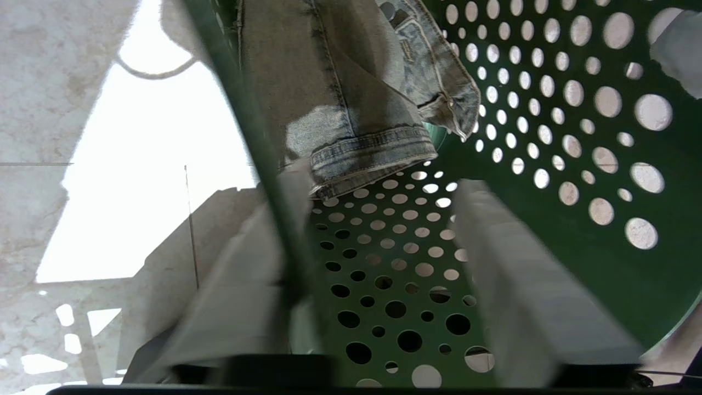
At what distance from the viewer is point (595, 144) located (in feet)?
0.647

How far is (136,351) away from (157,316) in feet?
0.176

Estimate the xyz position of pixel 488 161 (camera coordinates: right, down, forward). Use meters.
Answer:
(0.105, -0.031, 0.277)

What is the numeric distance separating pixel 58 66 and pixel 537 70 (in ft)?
1.210

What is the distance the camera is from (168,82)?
0.316 meters

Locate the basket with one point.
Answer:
(581, 263)

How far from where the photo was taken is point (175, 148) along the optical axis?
345mm

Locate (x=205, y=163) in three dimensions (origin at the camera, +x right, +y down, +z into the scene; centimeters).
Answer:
(-14.5, -3.7, 35.7)

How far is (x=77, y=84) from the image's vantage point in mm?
308

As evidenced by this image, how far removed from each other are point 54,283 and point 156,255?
0.110 meters

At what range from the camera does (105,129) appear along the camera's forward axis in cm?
32.8

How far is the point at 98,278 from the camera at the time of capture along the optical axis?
39.2 cm

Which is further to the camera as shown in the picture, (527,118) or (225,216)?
(225,216)

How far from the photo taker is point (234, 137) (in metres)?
0.351

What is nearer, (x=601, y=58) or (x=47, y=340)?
(x=601, y=58)

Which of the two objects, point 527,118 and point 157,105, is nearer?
point 527,118

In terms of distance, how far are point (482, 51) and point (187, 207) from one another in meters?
0.311

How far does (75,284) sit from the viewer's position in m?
0.390
